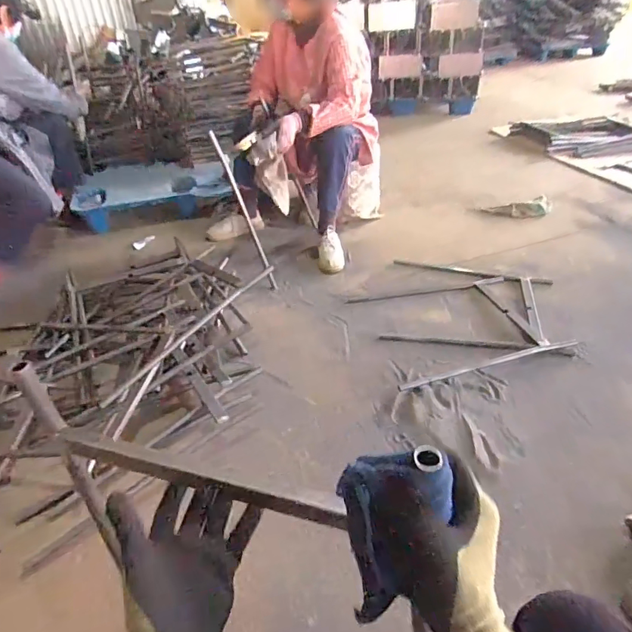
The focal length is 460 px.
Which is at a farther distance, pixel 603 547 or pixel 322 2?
pixel 322 2

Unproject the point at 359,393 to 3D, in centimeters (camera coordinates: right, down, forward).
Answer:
(12.3, 21.6, 128.1)

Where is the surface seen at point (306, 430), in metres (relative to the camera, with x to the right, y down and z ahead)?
(-0.027, 0.312, 1.243)

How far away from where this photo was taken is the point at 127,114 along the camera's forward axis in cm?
253.2

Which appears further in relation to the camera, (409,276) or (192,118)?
(192,118)

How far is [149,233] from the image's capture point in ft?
7.044

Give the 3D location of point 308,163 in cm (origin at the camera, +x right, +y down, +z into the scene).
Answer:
(-3.4, -70.0, 209.6)

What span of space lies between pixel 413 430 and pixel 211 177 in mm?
1869

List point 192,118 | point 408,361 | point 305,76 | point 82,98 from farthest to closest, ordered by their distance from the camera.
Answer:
1. point 192,118
2. point 82,98
3. point 305,76
4. point 408,361

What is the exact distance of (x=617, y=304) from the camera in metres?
1.549

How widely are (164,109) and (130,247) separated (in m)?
1.015

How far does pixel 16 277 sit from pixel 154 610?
1852 millimetres

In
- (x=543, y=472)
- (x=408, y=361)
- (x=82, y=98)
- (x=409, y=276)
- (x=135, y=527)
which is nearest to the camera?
(x=135, y=527)

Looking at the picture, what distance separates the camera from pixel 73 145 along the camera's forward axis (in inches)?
88.28

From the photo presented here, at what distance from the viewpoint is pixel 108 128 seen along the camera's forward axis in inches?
98.81

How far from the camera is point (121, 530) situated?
1.260 feet

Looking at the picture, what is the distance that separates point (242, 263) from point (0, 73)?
123.6 centimetres

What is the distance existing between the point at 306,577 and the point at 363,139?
5.671ft

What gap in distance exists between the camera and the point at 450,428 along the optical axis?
3.870ft

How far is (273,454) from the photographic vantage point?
3.987ft

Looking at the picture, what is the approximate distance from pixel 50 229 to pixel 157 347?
3.236 feet

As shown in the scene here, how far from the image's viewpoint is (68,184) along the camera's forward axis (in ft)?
7.224

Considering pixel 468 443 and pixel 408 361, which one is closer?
pixel 468 443
